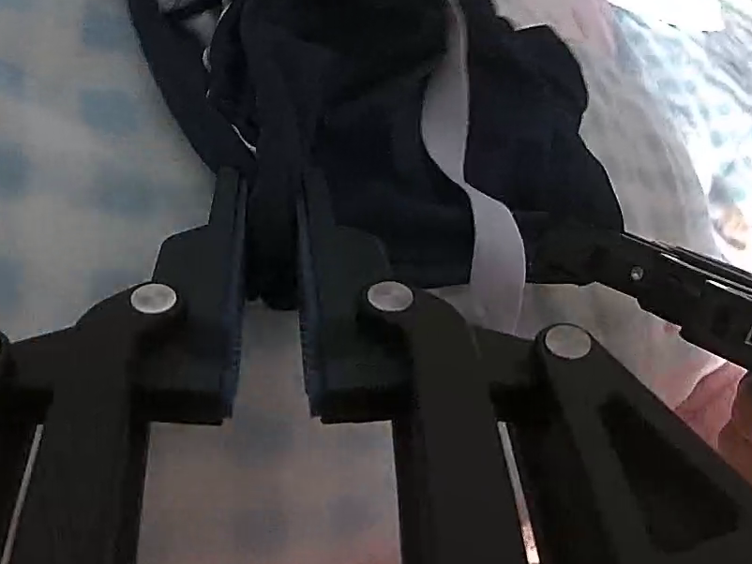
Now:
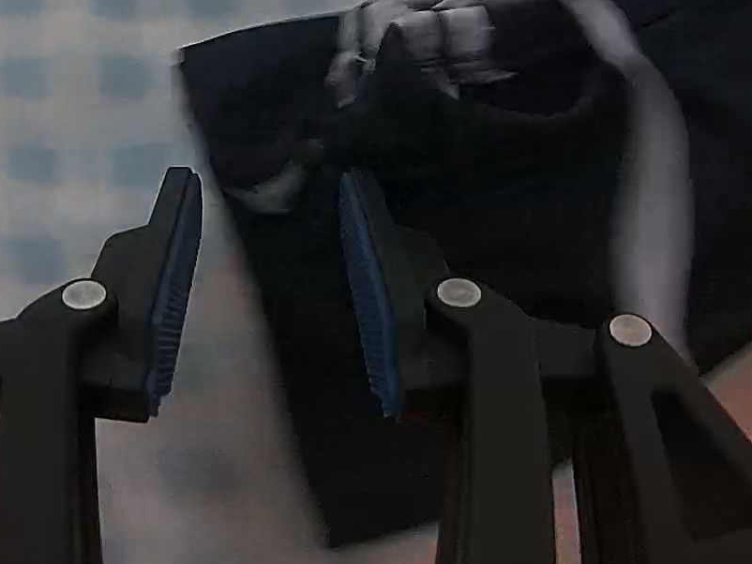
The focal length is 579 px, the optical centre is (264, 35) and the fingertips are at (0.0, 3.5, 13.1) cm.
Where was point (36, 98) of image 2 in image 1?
[15, 10]
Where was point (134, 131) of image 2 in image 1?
[101, 80]
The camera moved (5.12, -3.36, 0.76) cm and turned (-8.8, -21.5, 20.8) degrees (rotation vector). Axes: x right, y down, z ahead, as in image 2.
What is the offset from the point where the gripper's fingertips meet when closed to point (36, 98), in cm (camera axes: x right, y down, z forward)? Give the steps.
In image 1: (15, 10)
Lens distortion: large, but it mostly cancels out here
Without the rotation = (15, 10) rotated by (8.8, 21.5, -20.8) degrees = (232, -27)
Parallax in x = 232 - 36 = 196 px
Pixels from centre = 232 - 264 = -32 px
Depth = (focal length * move right - pixels from centre * move ahead) / parallax = (579 * 5.12 - (-32) * 0.76) / 196 = (2964.48 - (-24.32)) / 196 = 2988.8 / 196 = 15.2 cm
Right of the camera: about -6.4 cm
Down from the camera: about 1.8 cm
From the fingertips = (right, down, depth) - fingertips = (-6.4, 1.8, 15.2) - (0.0, 3.5, 13.1) = (-6.4, -1.7, 2.1) cm
Between the fingers? no
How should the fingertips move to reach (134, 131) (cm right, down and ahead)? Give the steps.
In image 1: (101, 80)
Lens distortion: small
Without the rotation = (101, 80) rotated by (8.8, 21.5, -20.8) degrees = (328, 6)
Parallax in x = 328 - 134 = 194 px
Pixels from centre = 328 - 264 = 64 px
Depth = (focal length * move right - pixels from centre * move ahead) / parallax = (579 * 5.12 - 64 * 0.76) / 194 = (2964.48 - 48.64) / 194 = 2915.84 / 194 = 15.0 cm
Right of the camera: about -3.5 cm
Down from the camera: about 2.6 cm
From the fingertips = (right, down, depth) - fingertips = (-3.5, 2.6, 15.0) - (0.0, 3.5, 13.1) = (-3.5, -0.9, 1.9) cm
Between the fingers? no
